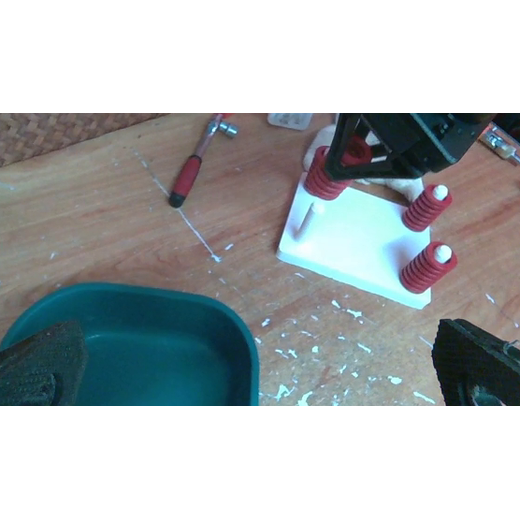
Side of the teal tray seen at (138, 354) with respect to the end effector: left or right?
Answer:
Left.
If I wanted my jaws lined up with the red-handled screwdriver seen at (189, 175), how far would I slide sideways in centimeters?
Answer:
Left: 7.7 centimetres.
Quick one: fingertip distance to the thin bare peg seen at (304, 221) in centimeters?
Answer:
25.7 centimetres.
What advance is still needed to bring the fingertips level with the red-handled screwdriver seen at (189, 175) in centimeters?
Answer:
30.2 centimetres.
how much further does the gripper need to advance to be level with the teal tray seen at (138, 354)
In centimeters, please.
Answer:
14.0 centimetres.
